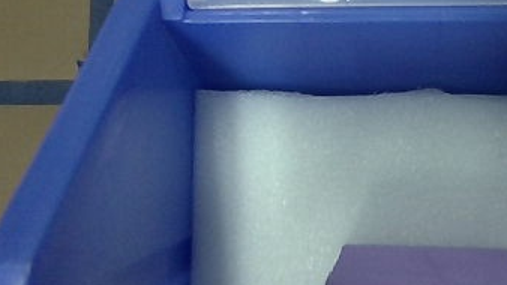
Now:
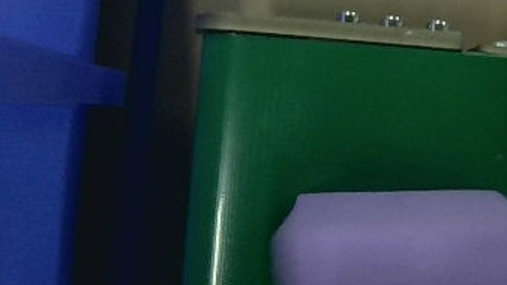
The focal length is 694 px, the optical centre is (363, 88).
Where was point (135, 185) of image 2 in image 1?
out of view
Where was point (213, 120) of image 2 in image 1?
out of view
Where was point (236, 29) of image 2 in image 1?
out of view
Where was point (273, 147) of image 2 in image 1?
out of view
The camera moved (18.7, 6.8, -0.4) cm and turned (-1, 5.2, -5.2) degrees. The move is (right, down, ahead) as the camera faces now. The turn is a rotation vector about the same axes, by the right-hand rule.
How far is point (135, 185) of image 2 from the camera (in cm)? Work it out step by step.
In image 1: out of view, so can't triangulate
Estimated depth ≈ 26.8 cm
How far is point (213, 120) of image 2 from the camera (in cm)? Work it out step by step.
In image 1: out of view, so can't triangulate
Estimated depth ≈ 20.4 cm
